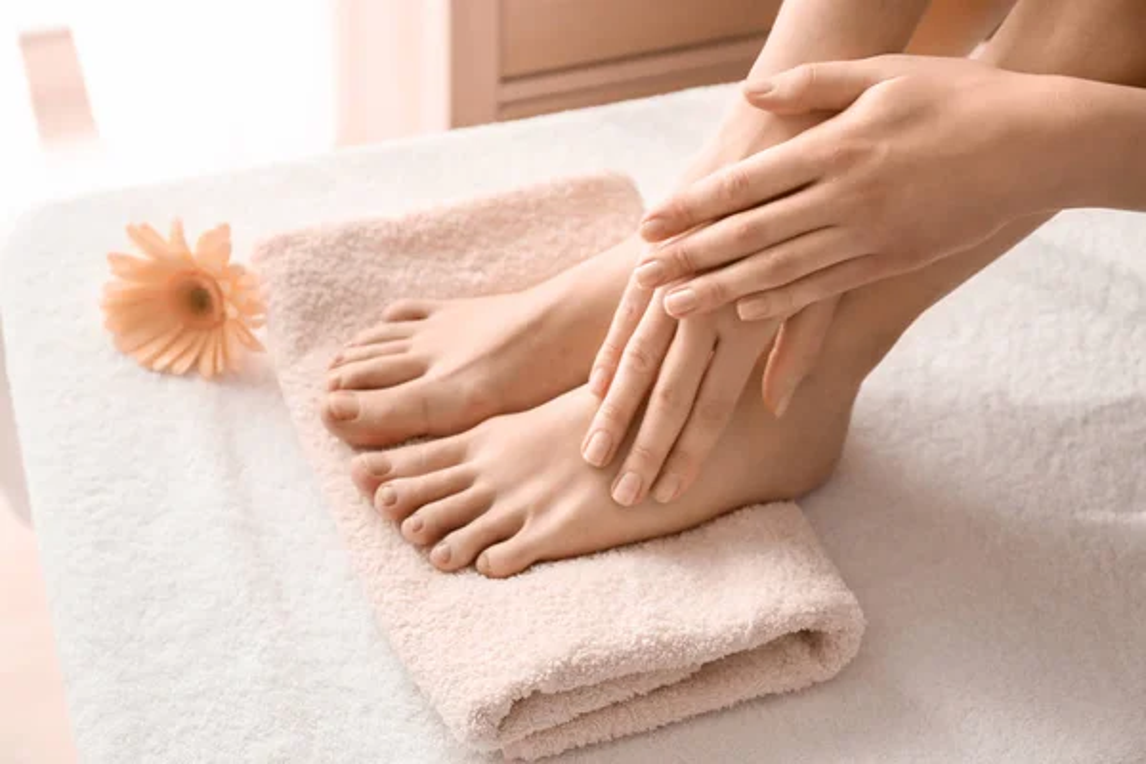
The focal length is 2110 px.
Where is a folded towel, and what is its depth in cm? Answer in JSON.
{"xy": [547, 612], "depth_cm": 92.4}
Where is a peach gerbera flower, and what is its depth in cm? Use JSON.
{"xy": [182, 302], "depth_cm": 107.6}
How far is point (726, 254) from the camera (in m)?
0.93
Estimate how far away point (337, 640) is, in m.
0.94
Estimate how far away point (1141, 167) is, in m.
0.93
